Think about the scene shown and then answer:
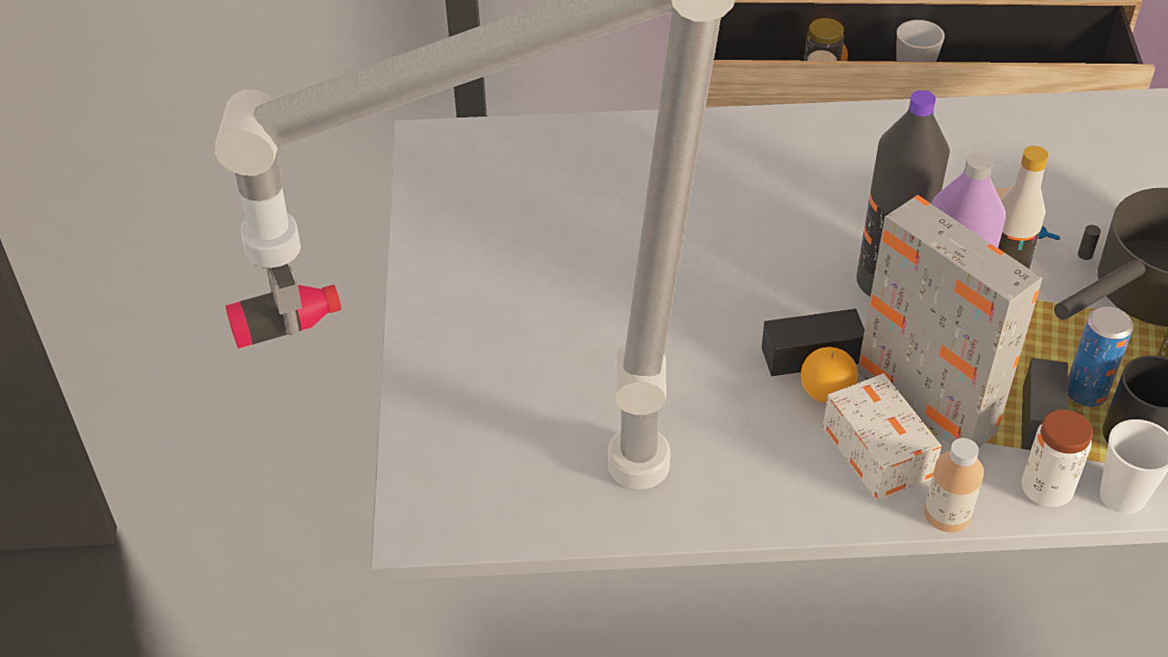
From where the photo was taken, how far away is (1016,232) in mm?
1949

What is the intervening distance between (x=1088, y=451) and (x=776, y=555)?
0.37 m

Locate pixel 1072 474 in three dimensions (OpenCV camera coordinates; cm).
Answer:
(56.3, 16.9, 176.1)

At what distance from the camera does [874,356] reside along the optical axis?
6.260 ft

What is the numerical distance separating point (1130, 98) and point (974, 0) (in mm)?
531

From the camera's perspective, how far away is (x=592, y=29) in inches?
53.64

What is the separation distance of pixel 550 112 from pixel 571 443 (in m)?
1.64

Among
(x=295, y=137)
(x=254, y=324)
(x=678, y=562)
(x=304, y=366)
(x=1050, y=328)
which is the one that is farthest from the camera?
(x=304, y=366)

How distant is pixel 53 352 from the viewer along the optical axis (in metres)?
2.93

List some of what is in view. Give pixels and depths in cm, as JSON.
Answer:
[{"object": "jar", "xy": [1057, 458], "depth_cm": 174.0}, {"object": "cup", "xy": [1137, 452], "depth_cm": 180.1}]

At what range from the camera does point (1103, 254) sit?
2.04m

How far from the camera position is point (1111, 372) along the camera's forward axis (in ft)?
6.11

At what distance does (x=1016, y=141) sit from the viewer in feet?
7.42

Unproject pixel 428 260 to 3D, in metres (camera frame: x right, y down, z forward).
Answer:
(-0.214, -0.094, 2.108)

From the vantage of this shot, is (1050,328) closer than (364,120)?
Yes

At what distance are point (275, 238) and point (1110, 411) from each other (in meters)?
1.01

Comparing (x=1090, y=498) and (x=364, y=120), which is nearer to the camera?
(x=1090, y=498)

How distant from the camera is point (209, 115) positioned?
3.42 metres
